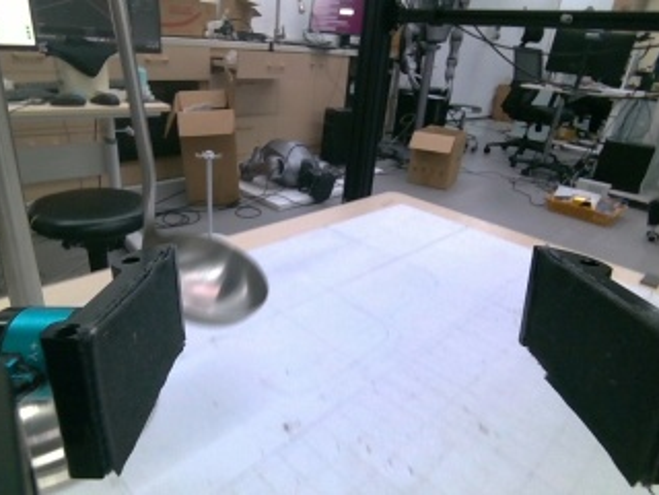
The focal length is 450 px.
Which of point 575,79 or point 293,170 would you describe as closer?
point 293,170

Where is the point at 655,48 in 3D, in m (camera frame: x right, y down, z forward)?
(2.593, -1.582, 3.655)

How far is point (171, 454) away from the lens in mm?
290

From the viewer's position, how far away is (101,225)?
1.115 meters

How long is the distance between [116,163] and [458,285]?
1.799m

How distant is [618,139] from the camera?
3392 mm

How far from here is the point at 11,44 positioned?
4.873 ft

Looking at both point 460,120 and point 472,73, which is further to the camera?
point 472,73

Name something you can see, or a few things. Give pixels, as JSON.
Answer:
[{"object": "steel ladle", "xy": [223, 279]}]

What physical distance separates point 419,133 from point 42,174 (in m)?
2.291

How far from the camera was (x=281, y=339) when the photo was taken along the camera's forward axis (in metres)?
0.414

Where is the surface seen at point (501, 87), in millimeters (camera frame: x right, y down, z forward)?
(1882, -1753, 4981)

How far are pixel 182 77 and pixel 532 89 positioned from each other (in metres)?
3.013

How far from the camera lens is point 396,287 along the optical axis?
1.718 ft

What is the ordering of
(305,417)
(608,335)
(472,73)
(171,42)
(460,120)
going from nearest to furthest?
(608,335) < (305,417) < (171,42) < (460,120) < (472,73)

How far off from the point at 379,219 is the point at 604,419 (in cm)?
64.8

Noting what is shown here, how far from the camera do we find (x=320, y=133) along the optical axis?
361.9 cm

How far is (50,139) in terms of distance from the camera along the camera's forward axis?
1.978 metres
